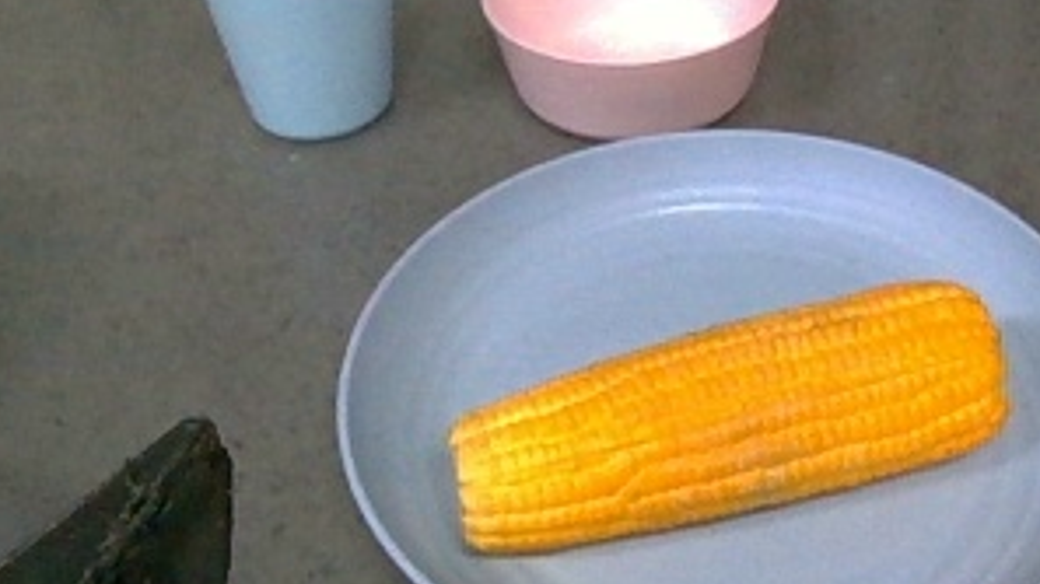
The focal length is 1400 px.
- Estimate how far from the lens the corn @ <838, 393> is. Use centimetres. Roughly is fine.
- 37 centimetres
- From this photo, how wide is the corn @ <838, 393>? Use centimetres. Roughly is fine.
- 5 centimetres
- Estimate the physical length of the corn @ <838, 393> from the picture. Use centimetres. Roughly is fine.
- 15 centimetres
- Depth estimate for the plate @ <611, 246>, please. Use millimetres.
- 477 millimetres
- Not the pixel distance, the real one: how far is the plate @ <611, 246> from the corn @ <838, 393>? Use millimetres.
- 130 millimetres
